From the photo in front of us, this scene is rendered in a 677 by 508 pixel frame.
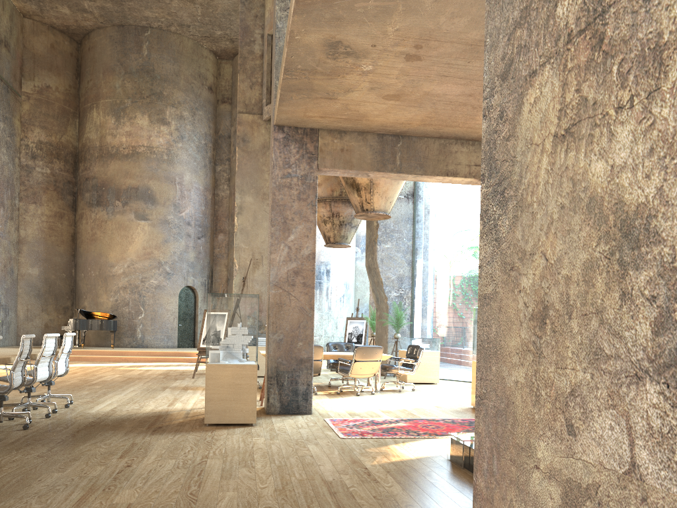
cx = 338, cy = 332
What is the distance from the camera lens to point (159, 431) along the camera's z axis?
632 centimetres

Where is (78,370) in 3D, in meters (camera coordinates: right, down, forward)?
(-6.42, 0.92, 14.34)

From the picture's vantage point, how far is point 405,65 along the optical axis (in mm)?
5900

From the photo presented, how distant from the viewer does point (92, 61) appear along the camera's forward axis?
2064 centimetres

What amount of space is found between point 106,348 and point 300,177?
1415 cm

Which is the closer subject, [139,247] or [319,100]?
[319,100]

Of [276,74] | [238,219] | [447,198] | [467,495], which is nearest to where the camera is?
[467,495]

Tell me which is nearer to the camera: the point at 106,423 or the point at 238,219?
the point at 106,423

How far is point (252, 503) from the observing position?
3821mm

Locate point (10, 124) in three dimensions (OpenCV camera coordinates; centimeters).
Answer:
(-1072, -682, 1902)

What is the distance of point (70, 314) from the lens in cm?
2151

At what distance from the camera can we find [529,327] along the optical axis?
104 cm

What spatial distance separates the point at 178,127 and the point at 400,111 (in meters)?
15.8

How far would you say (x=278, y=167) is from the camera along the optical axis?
25.4ft

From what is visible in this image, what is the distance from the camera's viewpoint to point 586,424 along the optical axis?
86 cm

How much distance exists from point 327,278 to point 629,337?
69.0 feet

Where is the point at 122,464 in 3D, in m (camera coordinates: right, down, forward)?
(-1.79, 1.09, 4.82)

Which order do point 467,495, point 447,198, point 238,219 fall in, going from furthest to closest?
1. point 447,198
2. point 238,219
3. point 467,495

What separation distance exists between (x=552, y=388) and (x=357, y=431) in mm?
5696

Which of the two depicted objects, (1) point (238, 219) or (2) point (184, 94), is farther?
(2) point (184, 94)

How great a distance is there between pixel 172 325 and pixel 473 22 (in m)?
17.5

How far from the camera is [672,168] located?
0.70 metres

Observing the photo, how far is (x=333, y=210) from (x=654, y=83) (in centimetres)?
1632
